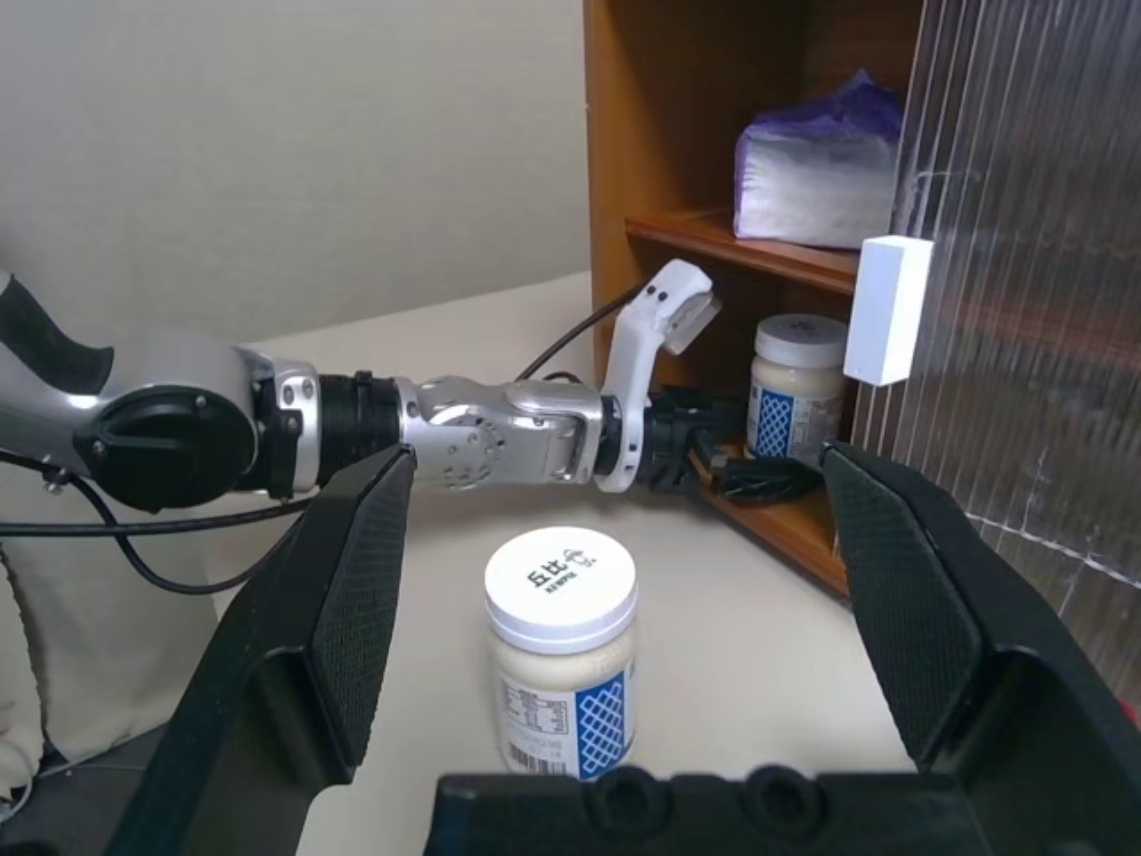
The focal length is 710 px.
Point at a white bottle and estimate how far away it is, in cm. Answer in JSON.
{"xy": [560, 584], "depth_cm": 25.7}
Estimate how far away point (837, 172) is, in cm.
35.5
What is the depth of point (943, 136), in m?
0.257
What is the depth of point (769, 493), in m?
0.395
